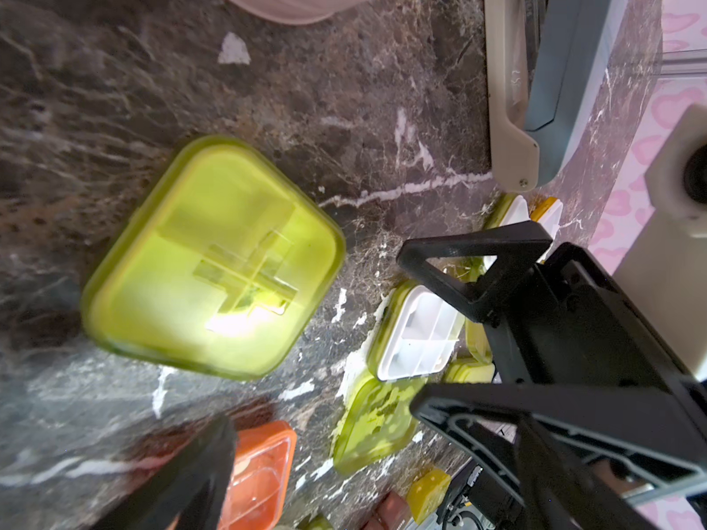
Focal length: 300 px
The blue-grey stapler stays where it is. Does the small lime pillbox need to move up or down in the image to get there?
=> up
Right or left — which way should the gripper go to line up with the small lime pillbox?
=> left
which side of the image does the blue-grey stapler need to move toward to line up with the gripper?
=> left
From where the camera sits, is the blue-grey stapler closer or farther than the small lime pillbox?
=> farther
